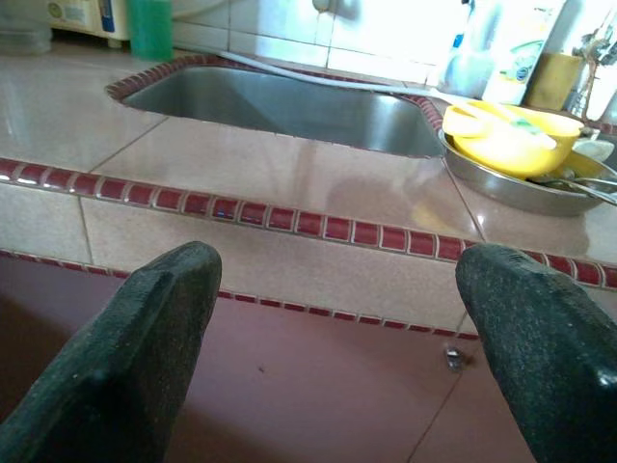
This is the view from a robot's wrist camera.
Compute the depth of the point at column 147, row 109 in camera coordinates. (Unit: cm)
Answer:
51.0 cm
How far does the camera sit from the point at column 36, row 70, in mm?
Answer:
462 mm
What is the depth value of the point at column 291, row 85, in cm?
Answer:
67.6 cm
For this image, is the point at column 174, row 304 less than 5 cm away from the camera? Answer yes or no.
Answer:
no
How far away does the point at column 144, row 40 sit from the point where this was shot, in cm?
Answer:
56.7 cm
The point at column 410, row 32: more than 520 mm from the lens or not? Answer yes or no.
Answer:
yes
